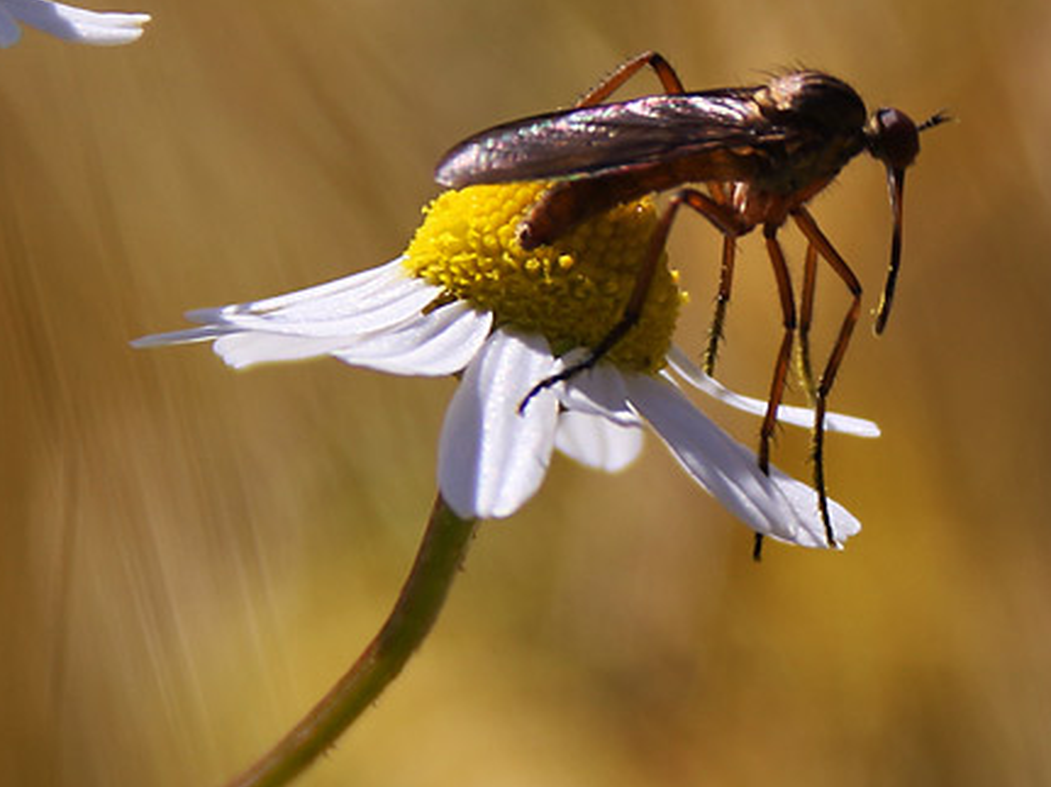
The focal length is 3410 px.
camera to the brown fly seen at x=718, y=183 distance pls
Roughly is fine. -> About 9 cm.
